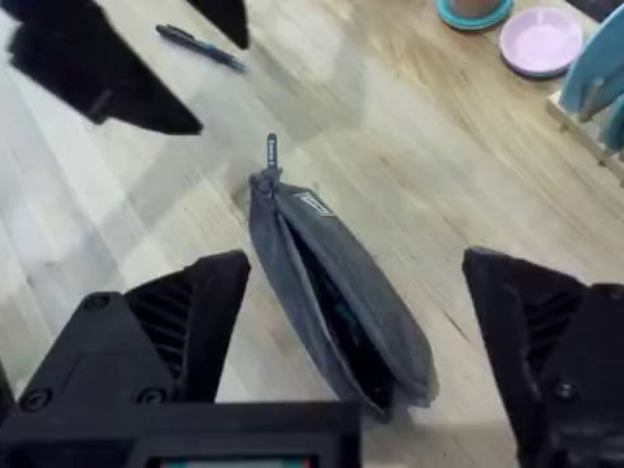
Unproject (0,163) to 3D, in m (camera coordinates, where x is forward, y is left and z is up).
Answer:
(0.612, 0.377, 0.087)

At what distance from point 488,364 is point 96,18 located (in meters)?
0.36

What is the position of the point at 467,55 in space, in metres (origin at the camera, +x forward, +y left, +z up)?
(0.488, -0.164, 0.189)

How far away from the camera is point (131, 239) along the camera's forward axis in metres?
0.52

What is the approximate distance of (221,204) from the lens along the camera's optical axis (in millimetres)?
508

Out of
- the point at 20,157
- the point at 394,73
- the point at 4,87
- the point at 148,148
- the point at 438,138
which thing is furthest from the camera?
the point at 4,87

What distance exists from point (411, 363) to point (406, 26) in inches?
14.57

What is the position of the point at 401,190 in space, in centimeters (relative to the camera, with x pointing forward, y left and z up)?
(45.8, -8.7, 4.3)

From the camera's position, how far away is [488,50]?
483 millimetres

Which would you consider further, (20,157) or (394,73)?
(20,157)

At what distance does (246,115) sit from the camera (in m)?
0.54

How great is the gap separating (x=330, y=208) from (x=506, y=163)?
0.571 ft

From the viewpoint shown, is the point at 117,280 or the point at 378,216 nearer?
the point at 378,216

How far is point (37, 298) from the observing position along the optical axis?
0.53m

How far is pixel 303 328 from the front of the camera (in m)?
0.40

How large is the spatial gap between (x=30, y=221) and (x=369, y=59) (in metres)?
0.42

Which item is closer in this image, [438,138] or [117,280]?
[438,138]

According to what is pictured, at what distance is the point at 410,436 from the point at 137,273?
31.3 centimetres

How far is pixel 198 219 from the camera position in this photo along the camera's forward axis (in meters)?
0.51

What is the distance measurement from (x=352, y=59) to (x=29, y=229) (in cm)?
41.1

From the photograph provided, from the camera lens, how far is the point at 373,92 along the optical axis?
50.4 cm

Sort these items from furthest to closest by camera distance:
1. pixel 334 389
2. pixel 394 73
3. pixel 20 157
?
pixel 20 157
pixel 394 73
pixel 334 389

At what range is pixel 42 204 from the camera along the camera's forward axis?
57.2 centimetres
